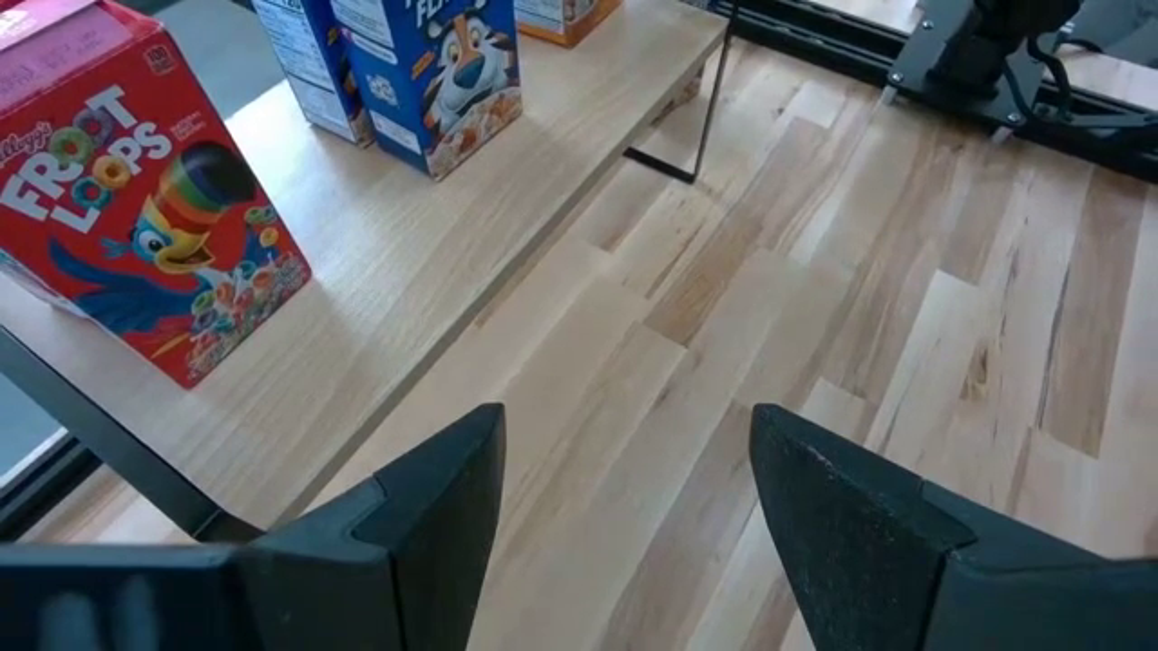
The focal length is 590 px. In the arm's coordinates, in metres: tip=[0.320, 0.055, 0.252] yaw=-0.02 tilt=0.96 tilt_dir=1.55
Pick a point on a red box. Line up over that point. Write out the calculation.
Red box: pixel (136, 198)
Going straight down, the gripper lands at: (599, 636)
Gap right in the picture ≈ -0.154 m
Gap up in the picture ≈ 0.094 m
Picture right, in the arm's axes = (cos(yaw), sin(yaw)) = (cos(-0.02), sin(-0.02)) = (1.000, -0.020)
Picture up, in the arm's axes = (-sin(yaw), cos(yaw)) = (0.020, 1.000)
Move = gap right × picture right + gap up × picture up = -0.154 × (1.000, -0.020) + 0.094 × (0.020, 1.000) = (-0.152, 0.097) m
Target = tip + move = (0.320, 0.055) + (-0.152, 0.097) = (0.168, 0.152) m
Distance to move = √((-0.152)² + 0.097²) = 0.180 m
Lined up to begin with (within 0.02 m)? 0.180 ≥ 0.02, so no
